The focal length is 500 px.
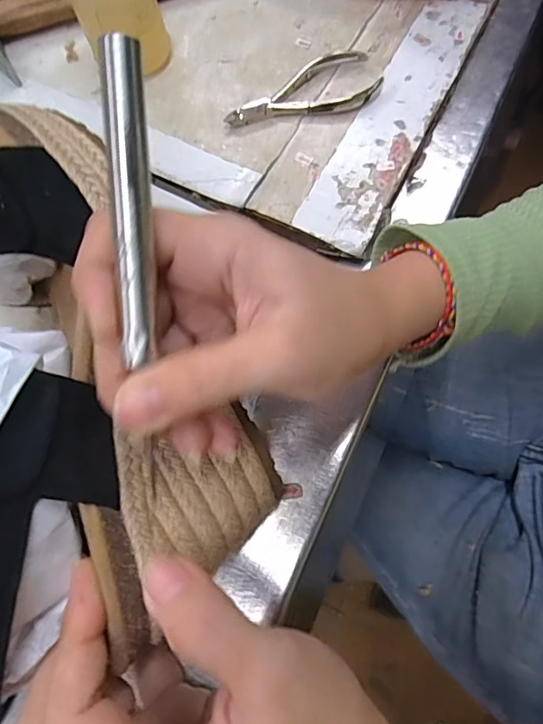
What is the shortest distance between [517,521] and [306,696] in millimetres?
254

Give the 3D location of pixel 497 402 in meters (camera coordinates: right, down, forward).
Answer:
(0.165, 0.028, 0.360)

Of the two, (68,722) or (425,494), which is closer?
(68,722)

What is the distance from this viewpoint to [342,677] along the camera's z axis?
0.608 ft

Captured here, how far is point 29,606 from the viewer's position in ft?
0.588

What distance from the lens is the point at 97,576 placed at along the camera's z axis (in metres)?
0.183

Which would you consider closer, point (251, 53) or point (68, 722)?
point (68, 722)

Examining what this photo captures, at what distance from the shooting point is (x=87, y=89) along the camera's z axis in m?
0.326

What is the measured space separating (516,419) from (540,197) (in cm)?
17.8

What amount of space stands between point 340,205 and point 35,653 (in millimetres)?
237

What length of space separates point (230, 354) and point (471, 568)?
0.284 metres

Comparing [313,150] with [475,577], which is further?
[475,577]

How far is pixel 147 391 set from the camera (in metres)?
0.166

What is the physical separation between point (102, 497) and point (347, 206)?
193 millimetres

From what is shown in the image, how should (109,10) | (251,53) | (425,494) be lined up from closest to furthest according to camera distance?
(109,10) → (251,53) → (425,494)

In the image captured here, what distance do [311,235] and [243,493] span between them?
0.144 meters

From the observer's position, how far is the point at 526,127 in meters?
1.244

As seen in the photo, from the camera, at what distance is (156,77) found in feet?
1.059

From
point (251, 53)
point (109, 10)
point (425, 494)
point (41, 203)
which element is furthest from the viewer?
point (425, 494)

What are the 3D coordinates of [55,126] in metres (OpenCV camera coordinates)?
(-0.092, -0.102, 0.214)

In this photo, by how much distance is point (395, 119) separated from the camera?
298mm

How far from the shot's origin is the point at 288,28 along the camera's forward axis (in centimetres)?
32.8

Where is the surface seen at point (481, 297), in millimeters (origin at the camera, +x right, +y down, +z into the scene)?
(92, -29, 211)
